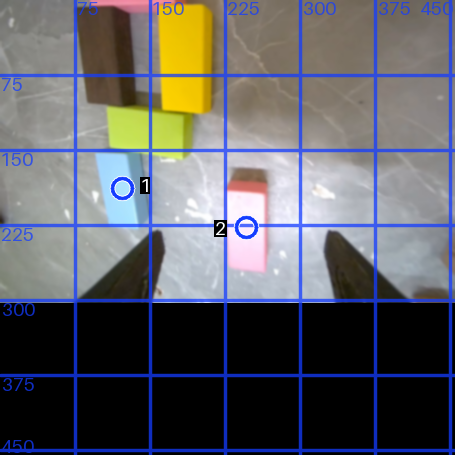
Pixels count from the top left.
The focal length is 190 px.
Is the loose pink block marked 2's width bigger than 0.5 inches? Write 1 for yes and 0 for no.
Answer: 1
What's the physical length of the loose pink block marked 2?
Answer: 2.5 inches
